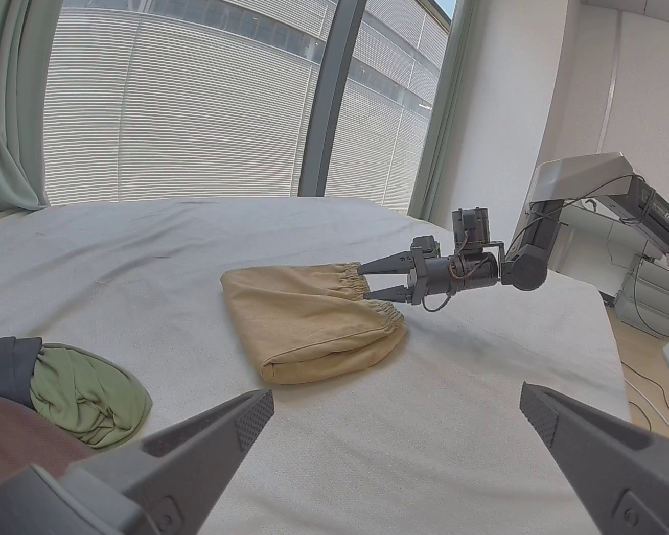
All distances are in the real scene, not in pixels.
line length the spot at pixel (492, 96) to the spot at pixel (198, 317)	229.6 cm
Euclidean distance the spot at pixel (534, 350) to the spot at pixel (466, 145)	194.1 cm
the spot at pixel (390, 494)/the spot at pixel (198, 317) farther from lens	The spot at pixel (198, 317)
